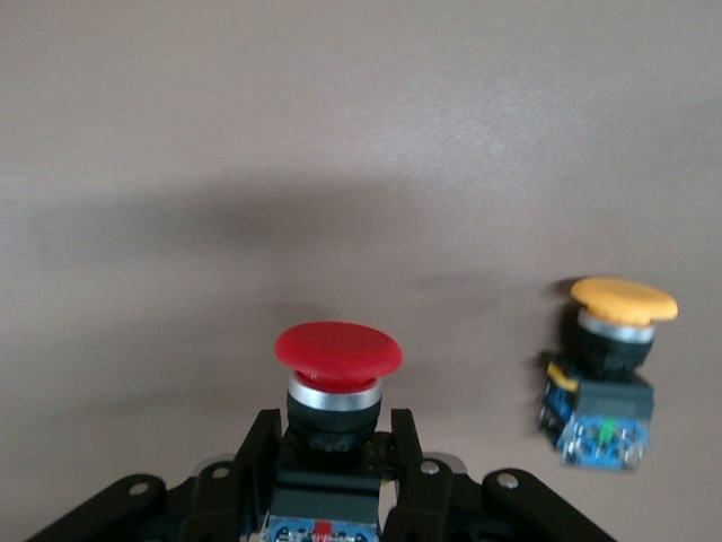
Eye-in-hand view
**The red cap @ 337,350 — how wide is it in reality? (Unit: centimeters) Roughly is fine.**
The estimated width of the red cap @ 337,350 is 4 cm.

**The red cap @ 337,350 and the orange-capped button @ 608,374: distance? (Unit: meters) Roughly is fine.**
Measured in 3D, the distance from the red cap @ 337,350 to the orange-capped button @ 608,374 is 0.12 m.

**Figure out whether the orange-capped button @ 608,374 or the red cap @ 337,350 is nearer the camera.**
Of the red cap @ 337,350 and the orange-capped button @ 608,374, the camera is closer to the red cap.

